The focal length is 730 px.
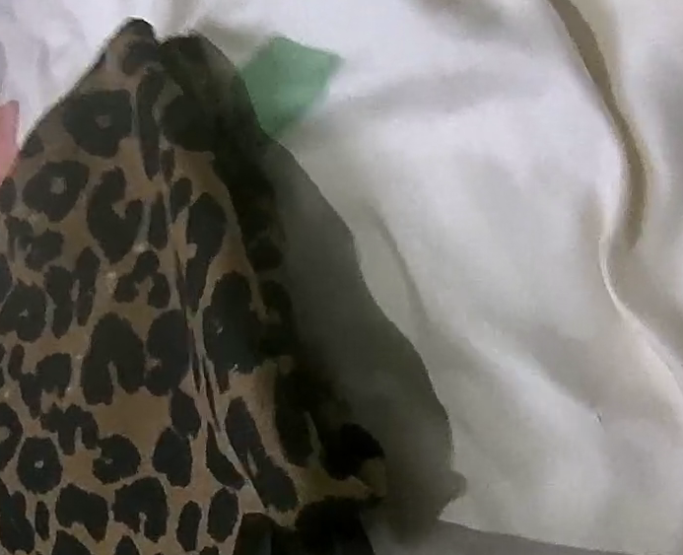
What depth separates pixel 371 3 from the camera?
185 millimetres

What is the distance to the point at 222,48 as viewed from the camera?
0.755 feet

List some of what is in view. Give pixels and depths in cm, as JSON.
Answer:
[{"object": "garment", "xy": [113, 340], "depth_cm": 18.2}]

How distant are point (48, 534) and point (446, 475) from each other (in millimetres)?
119

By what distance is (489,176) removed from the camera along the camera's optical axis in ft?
0.52

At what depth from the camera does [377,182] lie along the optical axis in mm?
181

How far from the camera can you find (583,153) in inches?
5.78

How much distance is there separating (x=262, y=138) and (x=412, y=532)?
0.12 m

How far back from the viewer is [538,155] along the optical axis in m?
0.15

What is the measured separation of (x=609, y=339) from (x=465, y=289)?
3.5 cm

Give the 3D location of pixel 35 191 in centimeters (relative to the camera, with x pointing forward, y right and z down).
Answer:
(21.0, -9.3, -2.8)

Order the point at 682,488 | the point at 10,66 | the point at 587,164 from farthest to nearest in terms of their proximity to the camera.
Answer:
the point at 10,66 > the point at 587,164 > the point at 682,488

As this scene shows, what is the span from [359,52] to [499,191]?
0.193 ft

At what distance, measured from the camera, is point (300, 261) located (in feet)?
0.64

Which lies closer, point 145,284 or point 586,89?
point 586,89

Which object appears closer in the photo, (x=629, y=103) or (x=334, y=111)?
(x=629, y=103)

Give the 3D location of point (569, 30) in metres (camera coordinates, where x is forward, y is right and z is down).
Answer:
(0.153, 0.051, -0.056)

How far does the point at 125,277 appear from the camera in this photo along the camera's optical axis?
18.1 cm
